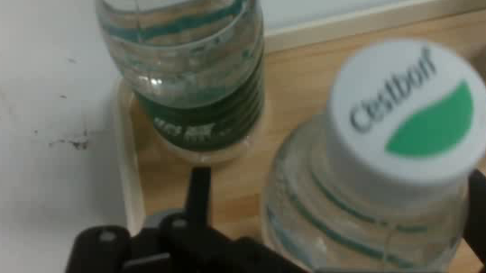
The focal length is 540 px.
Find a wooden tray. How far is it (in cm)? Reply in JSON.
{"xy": [300, 74], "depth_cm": 31.4}
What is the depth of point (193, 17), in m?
0.170
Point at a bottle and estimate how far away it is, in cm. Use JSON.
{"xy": [178, 4], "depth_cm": 16.4}
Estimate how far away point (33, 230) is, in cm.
29.0
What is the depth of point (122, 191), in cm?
29.6
